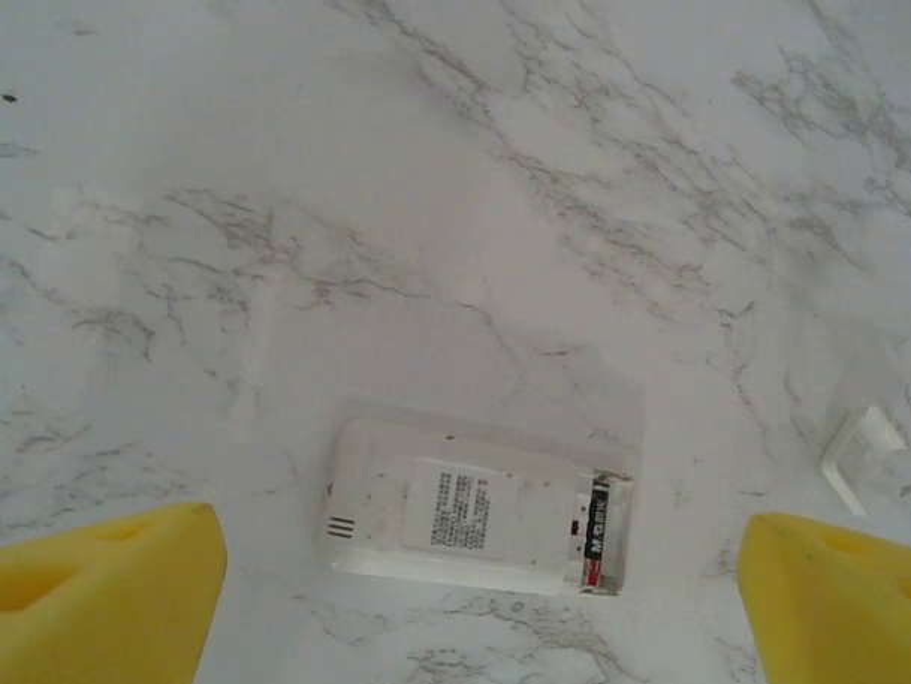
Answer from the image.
Operator: If this photo is mirrored horizontally, which side of the dark battery located at column 597, row 532 will the white slab remote control located at column 449, row 509 be on, left or right? Return JSON.
Robot: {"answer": "right"}
Operator: Counting the dark battery located at column 597, row 532 and the white slab remote control located at column 449, row 509, how many lie further right in the image than the white slab remote control located at column 449, row 509: one or none? Return JSON.
Robot: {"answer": "one"}
